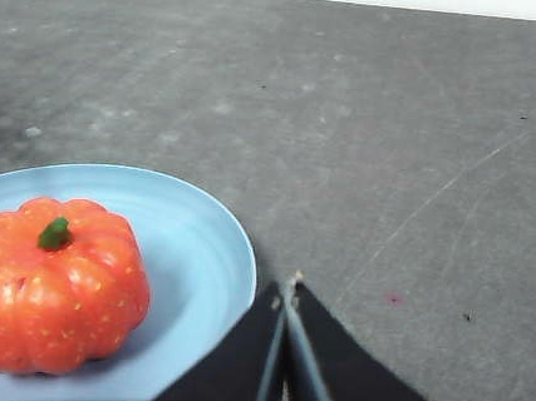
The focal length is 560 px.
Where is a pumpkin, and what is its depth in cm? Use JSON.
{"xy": [48, 285], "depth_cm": 21.8}
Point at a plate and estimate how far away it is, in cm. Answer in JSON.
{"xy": [190, 227], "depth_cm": 32.3}
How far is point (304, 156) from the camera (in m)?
0.410
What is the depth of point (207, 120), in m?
0.449
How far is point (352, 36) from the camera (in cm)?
62.5
